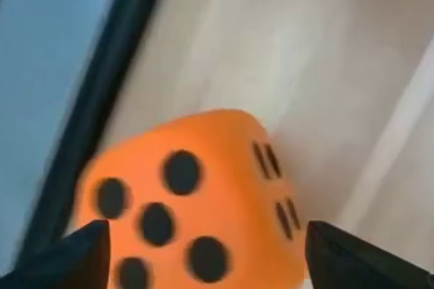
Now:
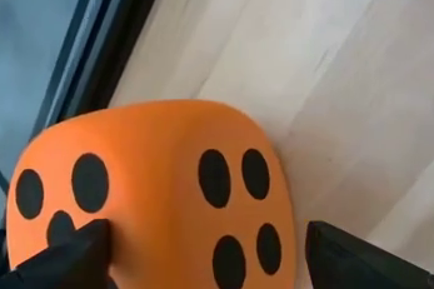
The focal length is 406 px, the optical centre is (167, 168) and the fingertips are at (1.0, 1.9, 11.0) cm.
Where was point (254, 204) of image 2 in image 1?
[279, 182]
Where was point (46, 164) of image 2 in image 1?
[131, 168]
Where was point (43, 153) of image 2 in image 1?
[124, 160]
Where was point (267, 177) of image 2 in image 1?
[277, 163]
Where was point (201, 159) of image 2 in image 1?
[253, 148]
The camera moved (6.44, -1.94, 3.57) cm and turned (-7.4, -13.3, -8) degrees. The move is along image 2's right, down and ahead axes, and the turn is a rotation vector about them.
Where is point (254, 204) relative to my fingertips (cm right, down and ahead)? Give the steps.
In image 1: (279, 182)
Lens distortion: small
Corrected for the turn = (279, 182) rotated by (7.4, 13.3, 8) degrees = (390, 152)
Parallax in x = 390 − 254 = 136 px
Pixels from centre = 390 − 167 = 223 px
Depth = (focal length × move right − pixels from centre × move ahead) / parallax = (406 × 6.44 − 223 × 3.57) / 136 = (2614.64 − 796.11) / 136 = 1818.53 / 136 = 13.4 cm
Right of the camera = (x − centre x) × depth / focal length = (254 − 167) × 13.4 / 406 = 2.9 cm
Down from the camera = (y − centre y) × depth / focal length = (204 − 168) × 13.4 / 406 = 1.2 cm
Offset = (right, down, depth) − fingertips = (2.9, 1.2, 13.4) − (1.0, 1.9, 11.0) = (1.9, -0.7, 2.4) cm
Between the fingers? no
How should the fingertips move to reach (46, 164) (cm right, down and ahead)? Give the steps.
In image 1: (131, 168)
Lens distortion: small
Corrected for the turn = (131, 168) rotated by (7.4, 13.3, 8) degrees = (230, 117)
Parallax in x = 230 − 46 = 184 px
Pixels from centre = 230 − 167 = 63 px
Depth = (focal length × move right − pixels from centre × move ahead) / parallax = (406 × 6.44 − 63 × 3.57) / 184 = (2614.64 − 224.91) / 184 = 2389.73 / 184 = 13.0 cm
Right of the camera = (x − centre x) × depth / focal length = (46 − 167) × 13.0 / 406 = -3.9 cm
Down from the camera = (y − centre y) × depth / focal length = (164 − 168) × 13.0 / 406 = -0.1 cm
Offset = (right, down, depth) − fingertips = (-3.9, -0.1, 13.0) − (1.0, 1.9, 11.0) = (-4.9, -2.0, 2.0) cm
Between the fingers? no
